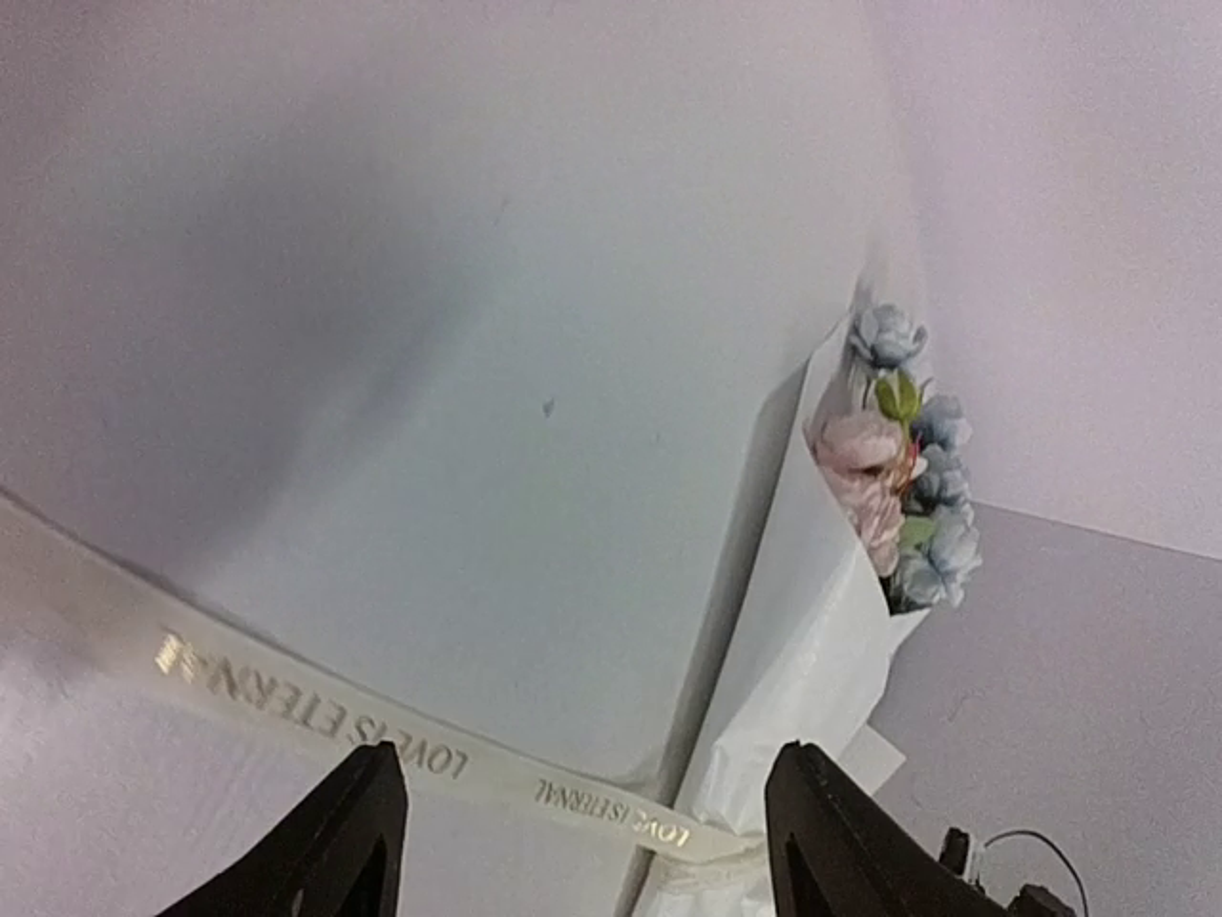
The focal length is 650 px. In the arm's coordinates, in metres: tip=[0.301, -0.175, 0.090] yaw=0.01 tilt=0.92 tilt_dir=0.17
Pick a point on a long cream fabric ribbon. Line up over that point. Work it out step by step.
Long cream fabric ribbon: pixel (146, 639)
Where the gripper would land: (307, 590)
Offset right in the picture ≈ -0.043 m
Offset up in the picture ≈ 0.003 m
Picture right, in the arm's axes = (cos(yaw), sin(yaw)) = (cos(0.01), sin(0.01)) = (1.000, 0.010)
Picture up, in the arm's axes = (-sin(yaw), cos(yaw)) = (-0.010, 1.000)
Move = offset right × picture right + offset up × picture up = -0.043 × (1.000, 0.010) + 0.003 × (-0.010, 1.000) = (-0.043, 0.003) m
New position = tip + move = (0.301, -0.175) + (-0.043, 0.003) = (0.258, -0.172) m
Length of the move = √((-0.043)² + 0.003²) = 0.043 m
Lined up before moving (within 0.02 m)? 0.043 ≥ 0.02, so no
